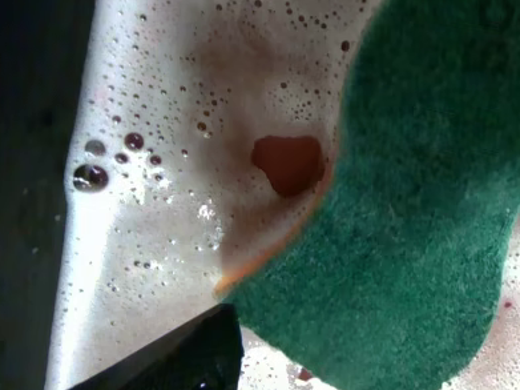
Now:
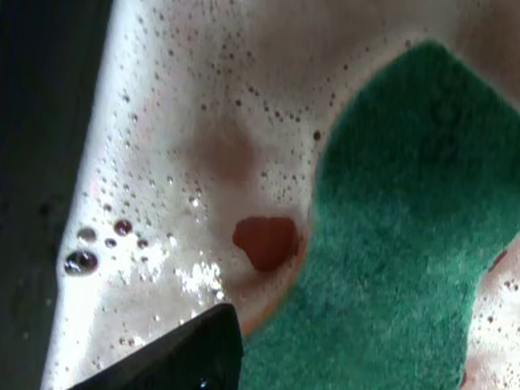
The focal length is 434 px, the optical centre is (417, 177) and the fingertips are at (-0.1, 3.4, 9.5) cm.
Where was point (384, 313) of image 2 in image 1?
[418, 239]
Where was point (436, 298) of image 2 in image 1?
[473, 228]
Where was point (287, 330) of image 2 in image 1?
[312, 256]
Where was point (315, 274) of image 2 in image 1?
[343, 197]
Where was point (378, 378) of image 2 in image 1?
[408, 310]
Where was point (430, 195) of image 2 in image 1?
[473, 109]
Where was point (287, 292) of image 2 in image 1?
[312, 216]
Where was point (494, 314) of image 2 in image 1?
out of view
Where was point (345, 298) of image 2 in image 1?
[375, 223]
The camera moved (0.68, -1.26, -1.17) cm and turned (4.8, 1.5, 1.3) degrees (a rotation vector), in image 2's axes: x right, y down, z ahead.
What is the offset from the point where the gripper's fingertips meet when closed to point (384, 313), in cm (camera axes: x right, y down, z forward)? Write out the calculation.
Match in image 1: (418, 239)
Lens distortion: small
With the camera's turn undone = (418, 239) rotated by (-4.8, -1.5, -1.3) degrees = (408, 277)
Parallax in y = 277 - 313 = -36 px
Pixels from centre = 277 - 177 = 100 px
Depth = (focal length * move down - pixels from centre * move ahead) / parallax = (434 * (-1.26) - 100 * (-1.17)) / (-36) = (-546.84 - (-117)) / (-36) = -429.84 / (-36) = 11.9 cm
Right of the camera = (x - centre x) * depth / focal length = (384 - 417) * 11.9 / 434 = -0.9 cm
Down from the camera = (y - centre y) * depth / focal length = (313 - 177) * 11.9 / 434 = 3.7 cm
Offset = (right, down, depth) - fingertips = (-0.9, 3.7, 11.9) - (-0.1, 3.4, 9.5) = (-0.8, 0.3, 2.4) cm
Would closing now pinch that exact spot? no
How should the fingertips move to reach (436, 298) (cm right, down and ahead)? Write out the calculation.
Match in image 1: (473, 228)
Lens distortion: small
With the camera's turn undone = (473, 228) rotated by (-4.8, -1.5, -1.3) degrees = (464, 264)
Parallax in y = 264 - 298 = -34 px
Pixels from centre = 264 - 177 = 87 px
Depth = (focal length * move down - pixels from centre * move ahead) / parallax = (434 * (-1.26) - 87 * (-1.17)) / (-34) = (-546.84 - (-101.79)) / (-34) = -445.05 / (-34) = 13.1 cm
Right of the camera = (x - centre x) * depth / focal length = (436 - 417) * 13.1 / 434 = 0.6 cm
Down from the camera = (y - centre y) * depth / focal length = (298 - 177) * 13.1 / 434 = 3.7 cm
Offset = (right, down, depth) - fingertips = (0.6, 3.7, 13.1) - (-0.1, 3.4, 9.5) = (0.7, 0.3, 3.6) cm
Would closing now pinch that exact spot? no
